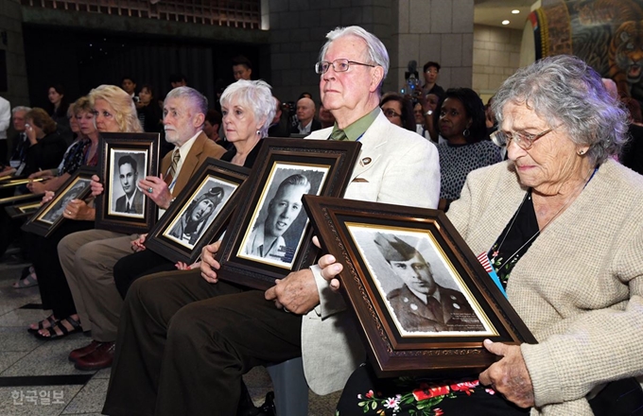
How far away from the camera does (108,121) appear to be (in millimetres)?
3746

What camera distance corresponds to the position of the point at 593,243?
157 centimetres

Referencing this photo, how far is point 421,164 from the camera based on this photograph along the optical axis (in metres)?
2.15

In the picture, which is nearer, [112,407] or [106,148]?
[112,407]

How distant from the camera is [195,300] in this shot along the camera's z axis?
238 centimetres

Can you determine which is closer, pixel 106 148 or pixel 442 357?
pixel 442 357

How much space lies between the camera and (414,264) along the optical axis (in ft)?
5.00

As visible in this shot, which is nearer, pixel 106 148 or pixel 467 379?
pixel 467 379

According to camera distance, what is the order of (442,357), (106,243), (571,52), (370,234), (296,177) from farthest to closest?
(571,52)
(106,243)
(296,177)
(370,234)
(442,357)

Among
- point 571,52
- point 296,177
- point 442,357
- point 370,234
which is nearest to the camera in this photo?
point 442,357

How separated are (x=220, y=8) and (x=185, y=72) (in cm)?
157

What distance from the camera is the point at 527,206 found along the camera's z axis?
6.00ft

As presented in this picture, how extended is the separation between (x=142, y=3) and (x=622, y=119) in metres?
11.6

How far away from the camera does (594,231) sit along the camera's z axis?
5.20 ft

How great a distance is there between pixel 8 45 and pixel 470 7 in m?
7.57

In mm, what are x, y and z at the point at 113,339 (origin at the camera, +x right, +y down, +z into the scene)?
(-1128, 717, 3275)

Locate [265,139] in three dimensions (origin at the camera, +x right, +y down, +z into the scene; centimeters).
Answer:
(-20, -25, 219)

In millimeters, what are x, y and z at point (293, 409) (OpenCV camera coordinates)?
(-99, 714, 2131)

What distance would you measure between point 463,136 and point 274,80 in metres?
9.95

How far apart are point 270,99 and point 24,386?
1946 mm

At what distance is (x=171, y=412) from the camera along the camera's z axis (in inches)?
79.0

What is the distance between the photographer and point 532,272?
163cm

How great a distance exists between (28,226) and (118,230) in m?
0.82
